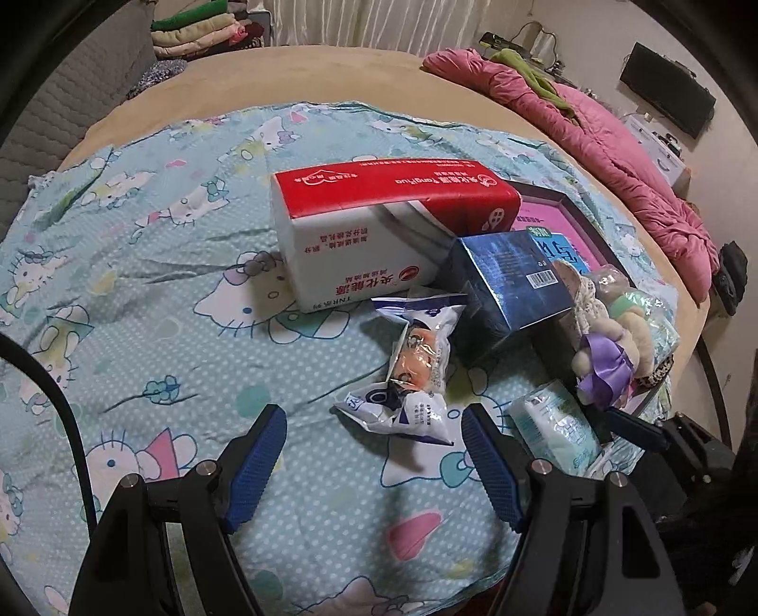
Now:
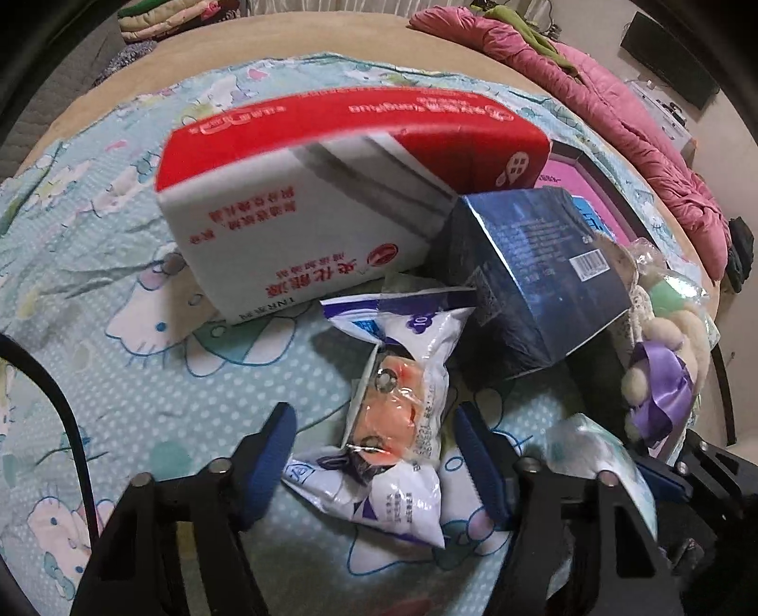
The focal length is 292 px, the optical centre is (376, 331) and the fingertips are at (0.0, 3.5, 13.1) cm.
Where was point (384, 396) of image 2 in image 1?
[413, 350]
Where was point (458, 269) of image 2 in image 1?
[456, 283]
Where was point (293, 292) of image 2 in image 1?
[351, 293]
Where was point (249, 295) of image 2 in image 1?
[325, 292]
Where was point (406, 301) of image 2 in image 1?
[423, 302]
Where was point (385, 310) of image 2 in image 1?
[409, 308]
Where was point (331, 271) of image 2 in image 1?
[377, 281]
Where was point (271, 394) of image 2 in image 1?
[334, 356]
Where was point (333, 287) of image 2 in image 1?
[376, 293]
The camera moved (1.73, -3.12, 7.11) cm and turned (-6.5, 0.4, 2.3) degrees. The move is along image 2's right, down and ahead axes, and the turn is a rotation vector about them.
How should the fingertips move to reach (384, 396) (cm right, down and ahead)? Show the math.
In image 1: (413, 350)
Lens distortion: small
With the camera's turn undone = (413, 350) rotated by (6.5, -0.4, -2.3) degrees = (411, 315)
Disparity in y = 315 - 396 = -81 px
Pixels from centre = 315 - 331 = -16 px
Depth = (focal length * move down - pixels from centre * move ahead) / disparity = (292 * (-3.12) - (-16) * 7.11) / (-81) = (-911.04 - (-113.76)) / (-81) = -797.28 / (-81) = 9.8 cm
Right of the camera = (x - centre x) * depth / focal length = (384 - 376) * 9.8 / 292 = 0.3 cm
Down from the camera = (y - centre y) * depth / focal length = (396 - 331) * 9.8 / 292 = 2.2 cm
From the fingertips = (right, down, depth) - fingertips = (0.3, 2.2, 9.8) - (0.0, 3.5, 13.1) = (0.3, -1.3, -3.3) cm
Between the fingers? no
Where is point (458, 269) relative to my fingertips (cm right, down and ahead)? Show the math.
In image 1: (456, 283)
Lens distortion: small
With the camera's turn undone = (456, 283) rotated by (6.5, -0.4, -2.3) degrees = (453, 245)
Disparity in y = 245 - 269 = -24 px
Pixels from centre = 245 - 331 = -86 px
Depth = (focal length * move down - pixels from centre * move ahead) / disparity = (292 * (-3.12) - (-86) * 7.11) / (-24) = (-911.04 - (-611.46)) / (-24) = -299.58 / (-24) = 12.5 cm
Right of the camera: about 3.7 cm
Down from the camera: about -2.8 cm
From the fingertips = (right, down, depth) - fingertips = (3.7, -2.8, 12.5) - (0.0, 3.5, 13.1) = (3.7, -6.3, -0.6) cm
Between the fingers? no
